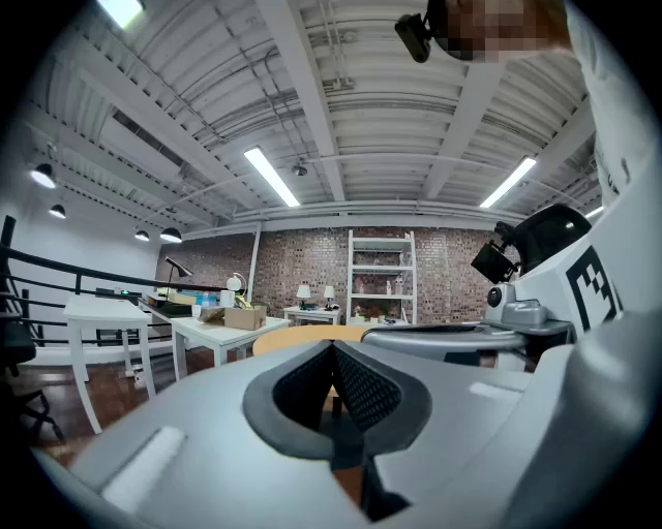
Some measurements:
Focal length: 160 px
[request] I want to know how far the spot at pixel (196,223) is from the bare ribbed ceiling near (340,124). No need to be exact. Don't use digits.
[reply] Five hundred twenty-five centimetres.
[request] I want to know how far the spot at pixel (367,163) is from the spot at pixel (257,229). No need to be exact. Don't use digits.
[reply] Two hundred sixty-five centimetres.
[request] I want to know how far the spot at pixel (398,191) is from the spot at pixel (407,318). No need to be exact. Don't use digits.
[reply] Two hundred thirty-six centimetres.
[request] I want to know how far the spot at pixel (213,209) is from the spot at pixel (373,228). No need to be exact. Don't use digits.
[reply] Four hundred two centimetres.
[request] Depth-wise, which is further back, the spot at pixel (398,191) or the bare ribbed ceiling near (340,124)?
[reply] The spot at pixel (398,191).
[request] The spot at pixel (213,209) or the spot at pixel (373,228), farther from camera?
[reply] The spot at pixel (213,209).
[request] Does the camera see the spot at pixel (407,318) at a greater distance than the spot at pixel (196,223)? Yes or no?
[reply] No.
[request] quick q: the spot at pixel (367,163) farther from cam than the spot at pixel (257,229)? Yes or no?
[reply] No.
